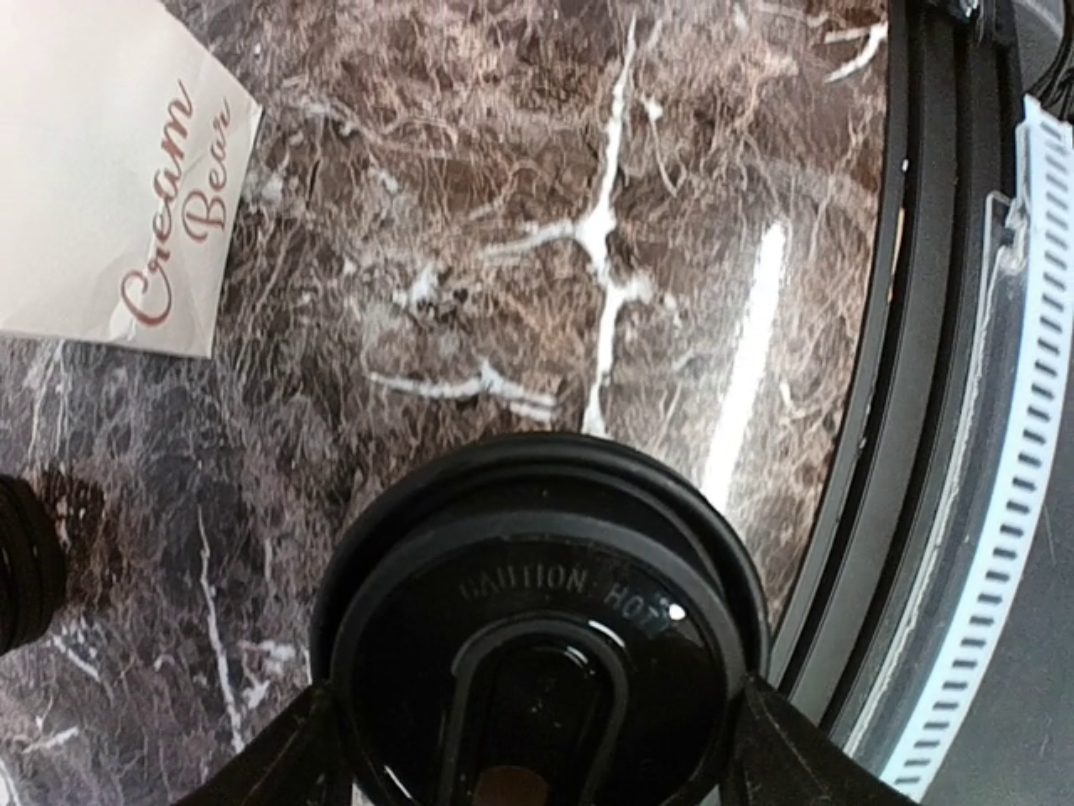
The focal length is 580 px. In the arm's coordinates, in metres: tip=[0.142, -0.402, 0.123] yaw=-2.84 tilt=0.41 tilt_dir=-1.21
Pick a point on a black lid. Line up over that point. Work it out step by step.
Black lid: pixel (537, 622)
Where the gripper would land: (536, 710)
Offset right in the image ≈ 0.001 m
Offset up in the image ≈ 0.022 m
Image right, in the arm's axes = (cos(yaw), sin(yaw)) = (cos(-2.84), sin(-2.84)) = (-0.955, -0.297)
Image up, in the arm's axes = (-sin(yaw), cos(yaw)) = (0.297, -0.955)
Move = offset right × image right + offset up × image up = 0.001 × (-0.955, -0.297) + 0.022 × (0.297, -0.955) = (0.006, -0.021) m
Target = tip + move = (0.142, -0.402) + (0.006, -0.021) = (0.148, -0.423) m
Length of the move = √(0.006² + (-0.021)²) = 0.022 m
Lined up to begin with (within 0.02 m)? 0.022 ≥ 0.02, so no
